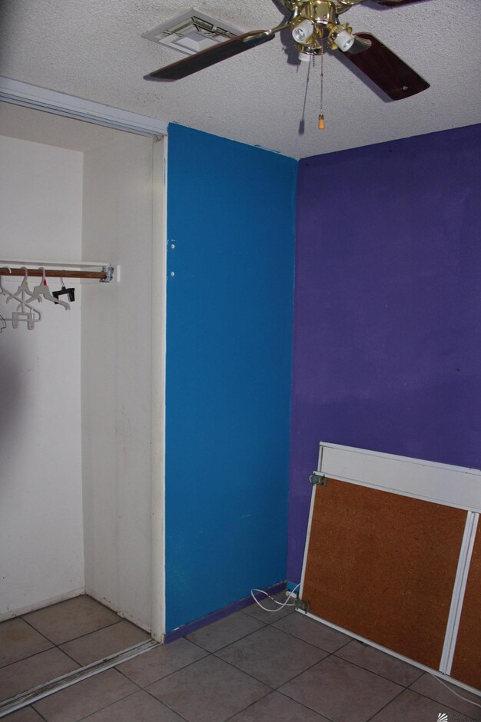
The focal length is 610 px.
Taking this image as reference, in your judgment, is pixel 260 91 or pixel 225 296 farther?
pixel 225 296

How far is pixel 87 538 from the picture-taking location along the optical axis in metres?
3.61

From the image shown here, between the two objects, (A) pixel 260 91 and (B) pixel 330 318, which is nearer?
(A) pixel 260 91

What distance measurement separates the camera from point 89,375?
3.53 metres

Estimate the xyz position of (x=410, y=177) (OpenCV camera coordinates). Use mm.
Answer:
(859, -926, 3071)

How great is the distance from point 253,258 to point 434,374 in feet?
3.81

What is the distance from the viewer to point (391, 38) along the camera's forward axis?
199cm

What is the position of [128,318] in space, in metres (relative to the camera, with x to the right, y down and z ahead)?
(-0.59, -0.23, 3.21)

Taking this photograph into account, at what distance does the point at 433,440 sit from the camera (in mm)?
2998

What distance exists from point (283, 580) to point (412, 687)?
115 centimetres

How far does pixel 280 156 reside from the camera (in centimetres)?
351

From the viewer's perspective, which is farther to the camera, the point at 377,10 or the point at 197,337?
the point at 197,337

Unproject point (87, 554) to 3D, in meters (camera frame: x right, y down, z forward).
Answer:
(-0.91, 1.15, 3.62)

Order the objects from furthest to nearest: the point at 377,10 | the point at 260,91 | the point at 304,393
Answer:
the point at 304,393, the point at 260,91, the point at 377,10

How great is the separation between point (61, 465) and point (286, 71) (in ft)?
8.00

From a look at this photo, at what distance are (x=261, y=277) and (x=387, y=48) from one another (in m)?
1.94

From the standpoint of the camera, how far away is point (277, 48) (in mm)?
2038

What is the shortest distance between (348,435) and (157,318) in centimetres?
123

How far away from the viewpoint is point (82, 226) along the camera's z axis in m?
3.54

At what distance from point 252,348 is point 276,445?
620 millimetres

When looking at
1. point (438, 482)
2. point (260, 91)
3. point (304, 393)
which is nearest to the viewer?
point (260, 91)

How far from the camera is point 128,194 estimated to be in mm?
3163

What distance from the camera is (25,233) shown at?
10.9 feet
